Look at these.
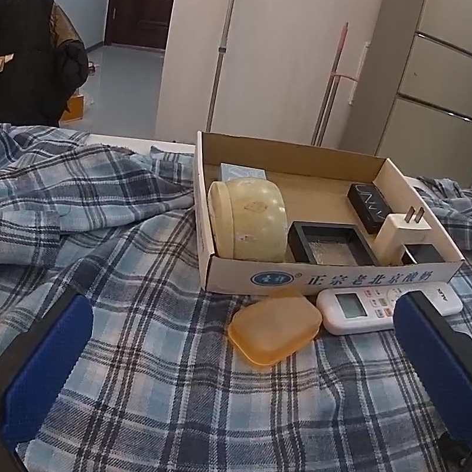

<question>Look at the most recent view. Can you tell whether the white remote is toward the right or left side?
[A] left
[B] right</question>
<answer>[B] right</answer>
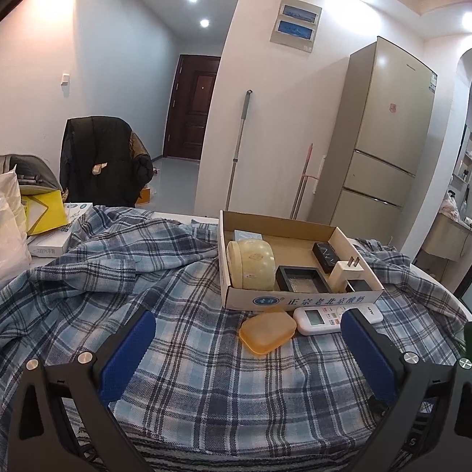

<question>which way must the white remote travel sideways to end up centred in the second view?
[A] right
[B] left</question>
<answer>[B] left</answer>
